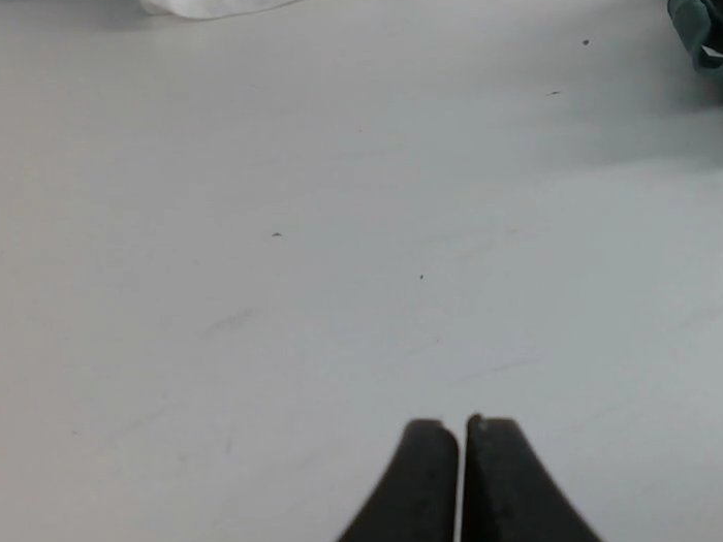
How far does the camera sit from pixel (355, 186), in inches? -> 15.2
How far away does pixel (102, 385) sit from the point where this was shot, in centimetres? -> 32.7
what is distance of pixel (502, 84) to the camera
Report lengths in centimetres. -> 42.8
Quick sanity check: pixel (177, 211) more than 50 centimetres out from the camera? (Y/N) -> N
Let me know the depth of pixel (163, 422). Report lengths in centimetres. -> 30.8
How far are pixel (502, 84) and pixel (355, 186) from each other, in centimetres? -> 9.5
